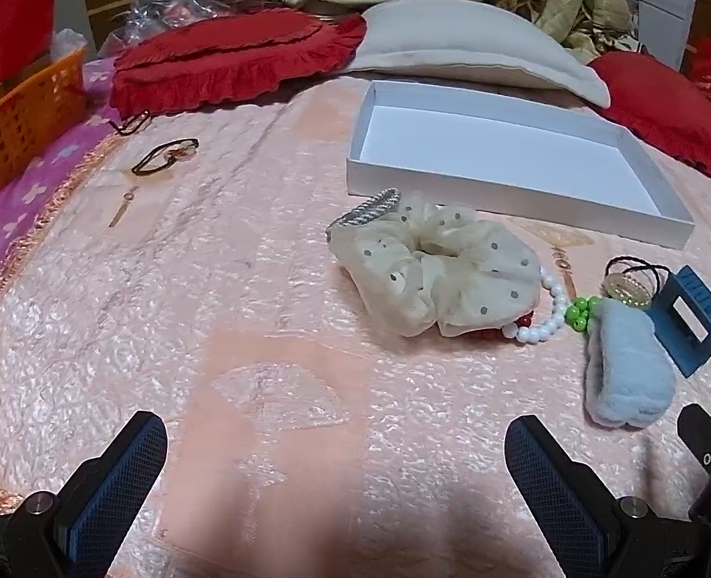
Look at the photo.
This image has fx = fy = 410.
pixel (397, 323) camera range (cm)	21.9
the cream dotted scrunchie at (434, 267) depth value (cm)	22.0
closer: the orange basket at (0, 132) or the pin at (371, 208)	pin
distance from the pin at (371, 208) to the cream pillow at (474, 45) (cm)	39.4
